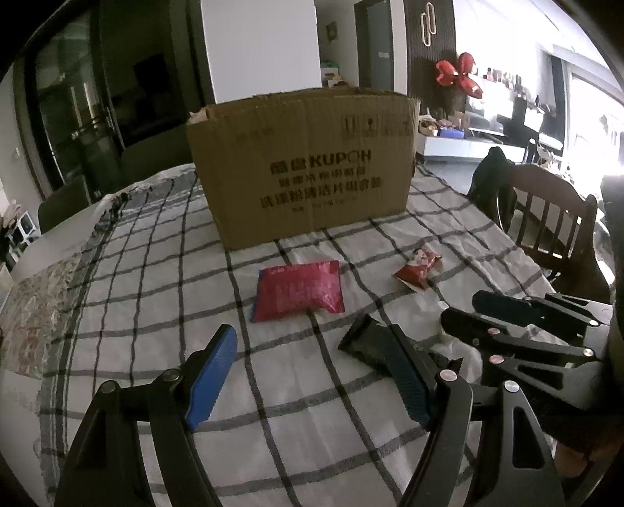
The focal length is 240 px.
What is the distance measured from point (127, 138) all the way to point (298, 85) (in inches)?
44.35

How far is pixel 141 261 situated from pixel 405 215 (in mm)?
360

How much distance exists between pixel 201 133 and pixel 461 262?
28.2cm

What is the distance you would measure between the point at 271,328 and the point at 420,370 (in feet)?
0.45

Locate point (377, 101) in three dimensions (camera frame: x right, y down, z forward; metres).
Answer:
(0.064, -0.152, 0.179)

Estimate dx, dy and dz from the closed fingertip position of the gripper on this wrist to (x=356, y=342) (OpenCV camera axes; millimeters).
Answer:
(35, 22, 38)

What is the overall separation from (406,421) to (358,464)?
0.142 ft

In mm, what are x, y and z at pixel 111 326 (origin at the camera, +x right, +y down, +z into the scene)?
(-225, 69, 197)

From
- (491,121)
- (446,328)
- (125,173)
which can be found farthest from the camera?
(491,121)

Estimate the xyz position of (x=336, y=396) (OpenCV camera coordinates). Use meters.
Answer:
(0.019, 0.091, 0.148)

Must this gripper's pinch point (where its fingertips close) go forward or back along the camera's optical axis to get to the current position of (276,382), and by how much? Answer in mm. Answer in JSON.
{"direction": "forward", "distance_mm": 28}

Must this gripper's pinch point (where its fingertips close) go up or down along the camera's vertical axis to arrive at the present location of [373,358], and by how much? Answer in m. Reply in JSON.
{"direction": "down", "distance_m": 0.032}

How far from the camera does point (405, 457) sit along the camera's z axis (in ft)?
0.36

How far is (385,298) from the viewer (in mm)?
200

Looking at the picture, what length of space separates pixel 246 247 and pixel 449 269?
8.72 inches

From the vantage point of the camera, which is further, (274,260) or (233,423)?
(274,260)

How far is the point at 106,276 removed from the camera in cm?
25.7

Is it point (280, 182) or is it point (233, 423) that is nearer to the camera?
point (233, 423)

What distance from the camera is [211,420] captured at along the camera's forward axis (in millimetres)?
137

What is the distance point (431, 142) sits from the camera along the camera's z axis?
5.867ft

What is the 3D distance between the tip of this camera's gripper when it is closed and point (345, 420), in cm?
7.3

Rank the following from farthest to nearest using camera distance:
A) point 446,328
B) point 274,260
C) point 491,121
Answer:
point 491,121 → point 274,260 → point 446,328

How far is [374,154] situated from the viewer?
22.1 centimetres

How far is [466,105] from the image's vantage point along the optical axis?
1.75m

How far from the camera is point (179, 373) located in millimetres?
73

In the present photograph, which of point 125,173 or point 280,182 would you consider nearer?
point 280,182

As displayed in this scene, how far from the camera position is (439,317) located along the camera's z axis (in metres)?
0.18
